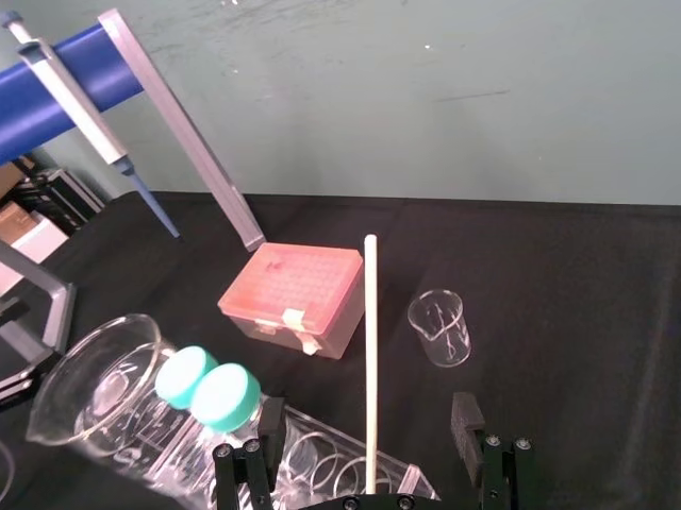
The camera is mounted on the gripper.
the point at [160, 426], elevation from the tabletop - 0.085 m.
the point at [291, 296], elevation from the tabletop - 0.053 m.
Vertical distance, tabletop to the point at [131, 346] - 0.104 m.
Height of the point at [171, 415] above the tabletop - 0.084 m.
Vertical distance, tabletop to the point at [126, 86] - 0.214 m.
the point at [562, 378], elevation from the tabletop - 0.000 m.
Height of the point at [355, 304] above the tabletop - 0.022 m.
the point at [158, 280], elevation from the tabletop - 0.000 m.
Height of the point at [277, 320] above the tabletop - 0.052 m.
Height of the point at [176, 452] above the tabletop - 0.067 m.
